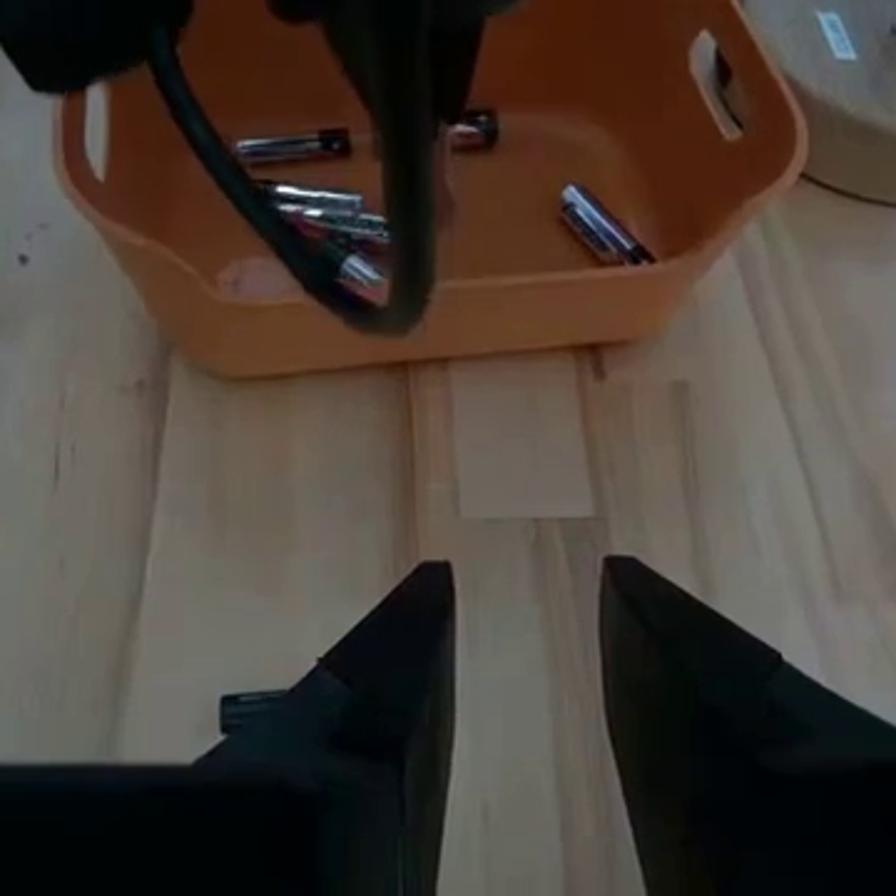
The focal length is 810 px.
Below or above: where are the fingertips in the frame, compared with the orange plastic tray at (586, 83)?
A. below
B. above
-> A.
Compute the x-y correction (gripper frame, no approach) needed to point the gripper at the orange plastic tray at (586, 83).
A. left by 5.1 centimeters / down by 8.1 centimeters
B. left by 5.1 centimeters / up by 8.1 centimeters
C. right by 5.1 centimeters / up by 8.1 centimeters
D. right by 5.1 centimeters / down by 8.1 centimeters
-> C.
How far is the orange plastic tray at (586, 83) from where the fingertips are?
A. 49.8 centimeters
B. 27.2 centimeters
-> B.
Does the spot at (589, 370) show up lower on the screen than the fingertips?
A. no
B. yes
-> A.
